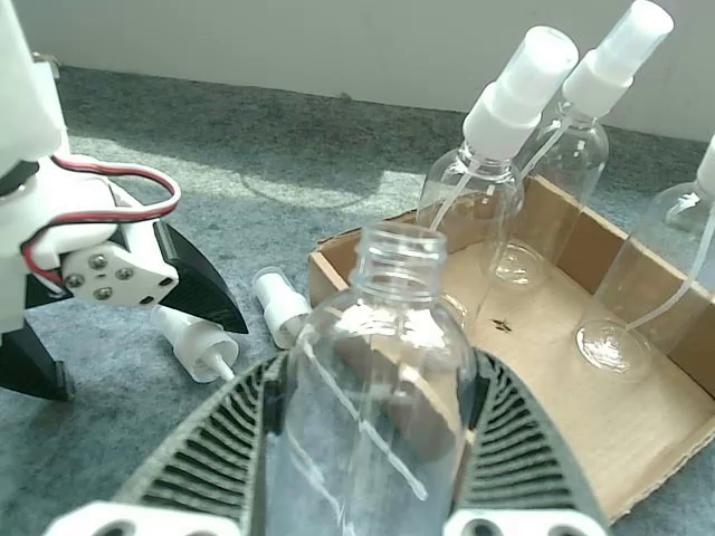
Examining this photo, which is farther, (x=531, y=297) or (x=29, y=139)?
(x=531, y=297)

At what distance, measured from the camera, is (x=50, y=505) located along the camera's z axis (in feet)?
0.59

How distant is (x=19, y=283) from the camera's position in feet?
0.50

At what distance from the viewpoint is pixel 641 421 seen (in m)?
0.23

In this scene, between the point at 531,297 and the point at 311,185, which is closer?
the point at 531,297

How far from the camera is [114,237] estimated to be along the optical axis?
16.8cm

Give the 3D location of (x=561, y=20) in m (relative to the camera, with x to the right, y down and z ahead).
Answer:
(0.144, -0.187, 0.382)

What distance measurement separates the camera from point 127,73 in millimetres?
424

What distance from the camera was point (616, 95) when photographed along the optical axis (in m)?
0.21

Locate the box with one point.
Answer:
(626,447)

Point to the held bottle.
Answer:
(380, 324)

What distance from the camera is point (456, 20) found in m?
0.39

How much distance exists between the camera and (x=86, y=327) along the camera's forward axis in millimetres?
238

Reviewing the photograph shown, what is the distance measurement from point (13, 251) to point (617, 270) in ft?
0.74

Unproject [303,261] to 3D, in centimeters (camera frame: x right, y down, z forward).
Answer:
(-3.8, -0.4, 28.5)

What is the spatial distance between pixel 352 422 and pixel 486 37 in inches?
14.77

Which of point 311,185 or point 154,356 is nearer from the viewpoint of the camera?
point 154,356

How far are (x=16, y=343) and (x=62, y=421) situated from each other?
0.155 ft

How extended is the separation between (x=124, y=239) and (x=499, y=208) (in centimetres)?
13.7
